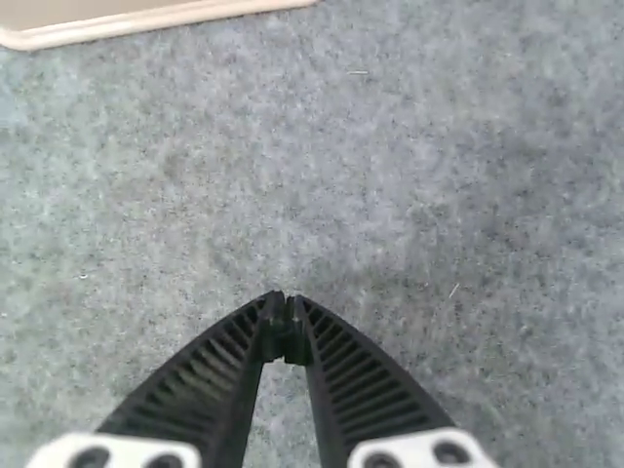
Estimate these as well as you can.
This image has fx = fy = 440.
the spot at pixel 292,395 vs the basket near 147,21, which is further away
the basket near 147,21
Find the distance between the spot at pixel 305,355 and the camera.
0.114m
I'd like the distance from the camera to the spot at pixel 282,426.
0.141m
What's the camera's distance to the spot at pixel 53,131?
0.166m
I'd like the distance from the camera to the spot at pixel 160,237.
0.156m
